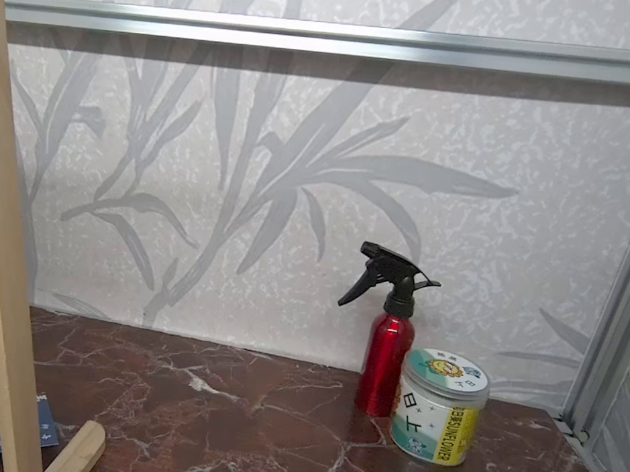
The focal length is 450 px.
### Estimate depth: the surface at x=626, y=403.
around 627 millimetres

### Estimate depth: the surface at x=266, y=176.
around 618 millimetres

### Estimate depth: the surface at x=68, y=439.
around 395 millimetres

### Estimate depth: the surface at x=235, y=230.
around 636 millimetres

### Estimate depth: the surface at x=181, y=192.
around 622 millimetres

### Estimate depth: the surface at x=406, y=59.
around 550 millimetres

